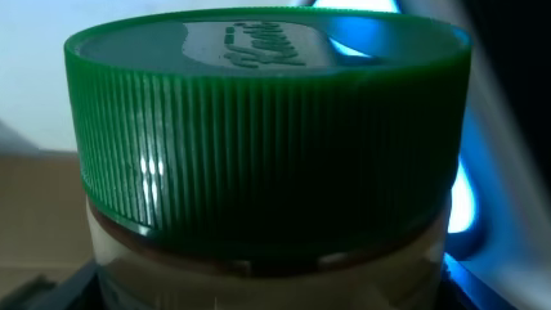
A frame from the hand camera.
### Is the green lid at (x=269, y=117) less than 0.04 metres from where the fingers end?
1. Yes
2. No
2

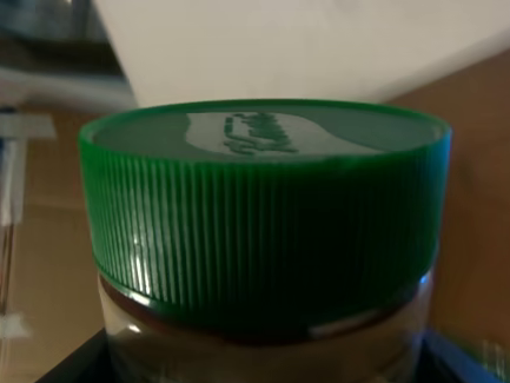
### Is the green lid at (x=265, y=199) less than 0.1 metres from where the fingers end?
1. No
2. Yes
2

